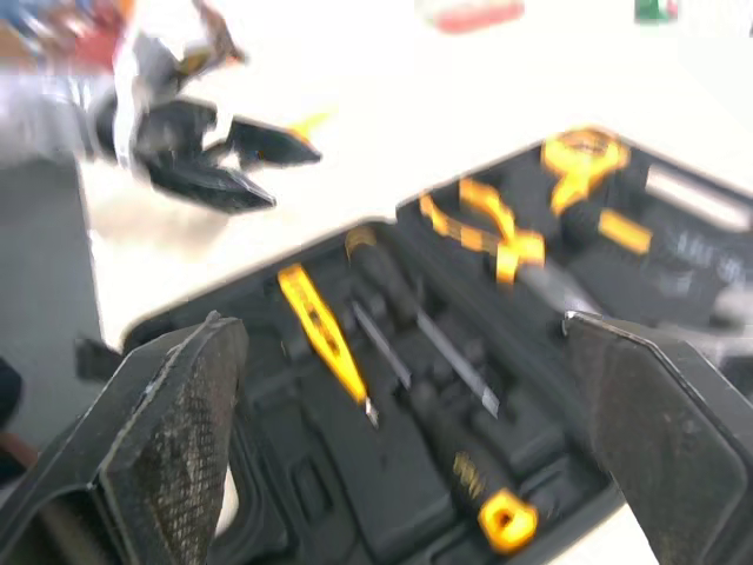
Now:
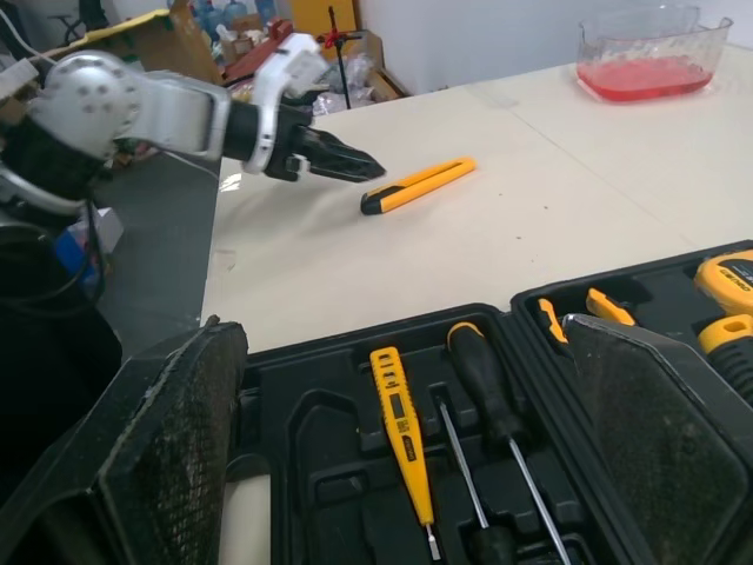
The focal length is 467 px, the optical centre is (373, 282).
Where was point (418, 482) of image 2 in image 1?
[347, 370]
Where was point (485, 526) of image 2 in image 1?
[408, 386]
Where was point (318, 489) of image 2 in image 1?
[258, 403]
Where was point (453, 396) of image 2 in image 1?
[363, 295]
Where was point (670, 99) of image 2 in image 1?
[500, 24]
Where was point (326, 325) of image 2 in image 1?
[231, 273]
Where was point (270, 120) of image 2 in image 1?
[123, 86]
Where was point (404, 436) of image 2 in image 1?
[326, 338]
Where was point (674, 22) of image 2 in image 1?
out of view
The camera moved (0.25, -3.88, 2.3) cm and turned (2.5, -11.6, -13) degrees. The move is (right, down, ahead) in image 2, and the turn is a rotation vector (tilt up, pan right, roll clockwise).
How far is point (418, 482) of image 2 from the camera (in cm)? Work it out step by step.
Match in image 1: (347, 370)
Lens distortion: small
Corrected for the turn = (347, 370) rotated by (-2.5, 11.6, 13) degrees = (420, 394)
Disparity in y = 394 - 482 = -88 px
Pixels from centre = 394 - 282 = 112 px
Depth = (focal length × move down - pixels from centre × move ahead) / disparity = (467 × (-3.88) - 112 × 2.3) / (-88) = (-1811.96 - 257.6) / (-88) = -2069.56 / (-88) = 23.5 cm
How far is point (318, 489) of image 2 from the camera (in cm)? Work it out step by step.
Match in image 1: (258, 403)
Lens distortion: small
Corrected for the turn = (258, 403) rotated by (-2.5, 11.6, 13) degrees = (328, 402)
Disparity in y = 402 - 489 = -87 px
Pixels from centre = 402 - 282 = 120 px
Depth = (focal length × move down - pixels from centre × move ahead) / disparity = (467 × (-3.88) - 120 × 2.3) / (-87) = (-1811.96 - 276) / (-87) = -2087.96 / (-87) = 24.0 cm
